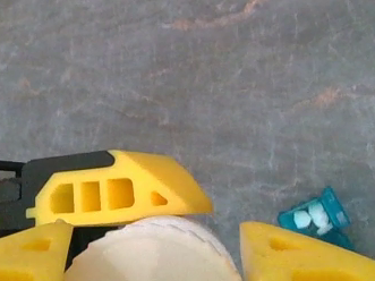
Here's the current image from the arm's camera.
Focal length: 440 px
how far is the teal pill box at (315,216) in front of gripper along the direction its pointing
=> 19.1 centimeters
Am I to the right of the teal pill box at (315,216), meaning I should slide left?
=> nope
